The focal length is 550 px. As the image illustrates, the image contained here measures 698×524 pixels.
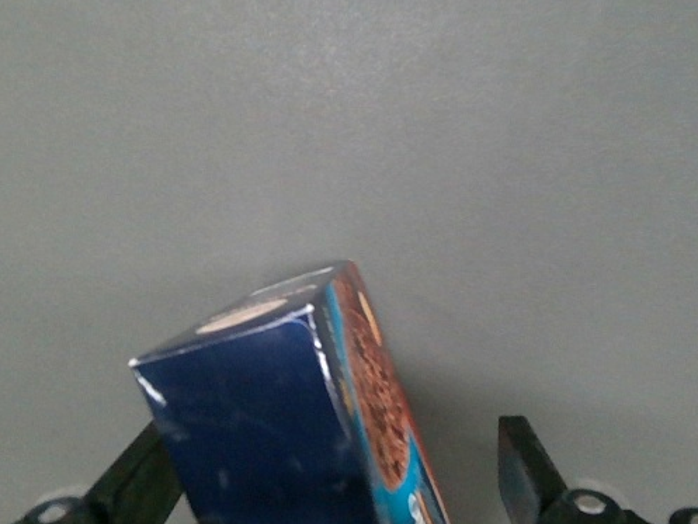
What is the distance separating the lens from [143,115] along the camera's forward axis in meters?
0.209

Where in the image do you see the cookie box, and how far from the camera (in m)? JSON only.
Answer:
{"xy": [301, 441], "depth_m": 0.113}

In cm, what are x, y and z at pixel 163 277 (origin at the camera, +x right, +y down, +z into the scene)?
(-7.3, 0.6, 21.8)

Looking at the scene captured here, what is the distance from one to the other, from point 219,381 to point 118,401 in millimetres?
138

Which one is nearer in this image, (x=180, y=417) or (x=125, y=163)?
(x=180, y=417)

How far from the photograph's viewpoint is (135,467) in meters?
0.127

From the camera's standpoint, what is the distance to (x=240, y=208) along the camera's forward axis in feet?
0.688

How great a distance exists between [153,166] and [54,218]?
47 mm

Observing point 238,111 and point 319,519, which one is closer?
point 319,519

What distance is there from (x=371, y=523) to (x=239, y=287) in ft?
0.390

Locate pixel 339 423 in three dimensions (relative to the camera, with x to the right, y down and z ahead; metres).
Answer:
(-0.002, 0.033, 0.112)

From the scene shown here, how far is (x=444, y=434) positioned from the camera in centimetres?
21.5

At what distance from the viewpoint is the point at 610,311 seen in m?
0.201

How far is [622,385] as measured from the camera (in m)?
0.204

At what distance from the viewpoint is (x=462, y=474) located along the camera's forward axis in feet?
0.711

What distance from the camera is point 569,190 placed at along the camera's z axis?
196 millimetres

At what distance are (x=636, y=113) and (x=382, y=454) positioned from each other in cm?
15.0

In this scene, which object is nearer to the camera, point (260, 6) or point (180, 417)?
point (180, 417)
